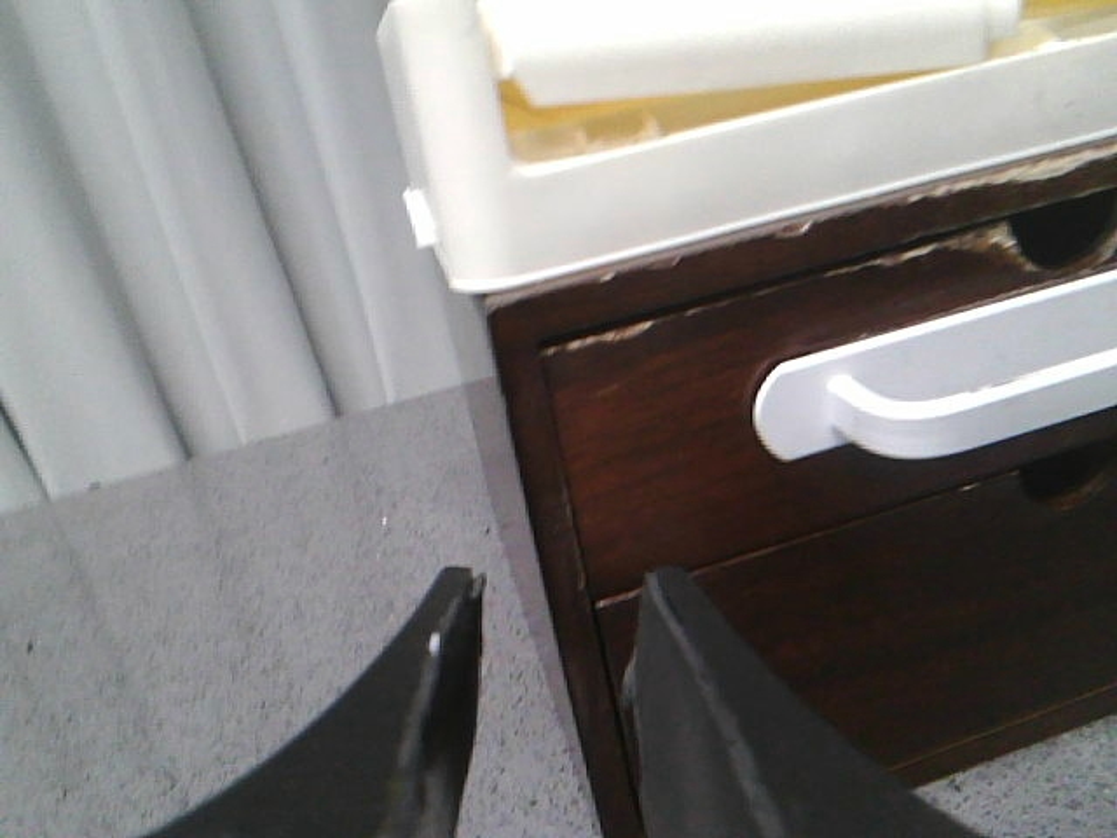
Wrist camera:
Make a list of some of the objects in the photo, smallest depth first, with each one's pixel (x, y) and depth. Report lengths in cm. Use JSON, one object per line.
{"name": "white roll", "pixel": [559, 51], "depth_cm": 21.7}
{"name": "white plastic bin", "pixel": [494, 219], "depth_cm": 22.5}
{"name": "dark wooden drawer cabinet", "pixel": [953, 611], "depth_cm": 28.4}
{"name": "white curtain", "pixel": [206, 247], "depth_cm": 69.0}

